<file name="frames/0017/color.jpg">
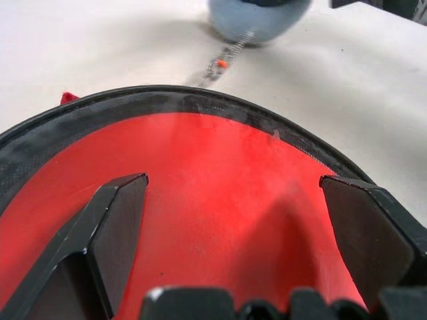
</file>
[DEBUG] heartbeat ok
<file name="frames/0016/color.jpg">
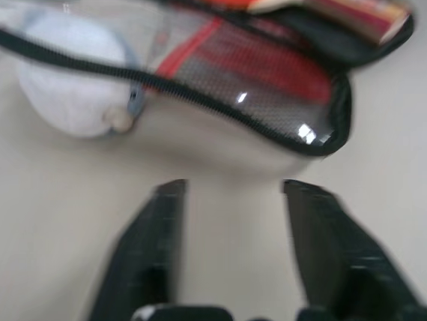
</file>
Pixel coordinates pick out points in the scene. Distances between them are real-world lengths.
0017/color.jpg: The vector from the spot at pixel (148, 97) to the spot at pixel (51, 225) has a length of 84mm.
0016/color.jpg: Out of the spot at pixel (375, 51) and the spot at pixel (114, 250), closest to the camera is the spot at pixel (114, 250).
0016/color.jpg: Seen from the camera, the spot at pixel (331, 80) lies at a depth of 218mm.
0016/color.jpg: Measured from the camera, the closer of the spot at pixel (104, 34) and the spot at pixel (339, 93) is the spot at pixel (104, 34).
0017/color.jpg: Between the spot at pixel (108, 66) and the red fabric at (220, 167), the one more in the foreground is the red fabric at (220, 167).
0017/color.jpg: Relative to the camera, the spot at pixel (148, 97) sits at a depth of 151mm.
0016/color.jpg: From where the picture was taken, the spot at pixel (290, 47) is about 234mm away.
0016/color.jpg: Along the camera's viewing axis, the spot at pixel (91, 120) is 172mm out.
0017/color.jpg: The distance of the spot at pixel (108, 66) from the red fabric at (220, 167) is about 134mm.
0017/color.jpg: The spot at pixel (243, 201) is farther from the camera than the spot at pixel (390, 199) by 46mm.
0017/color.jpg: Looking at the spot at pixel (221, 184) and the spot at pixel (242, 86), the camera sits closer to the spot at pixel (221, 184).
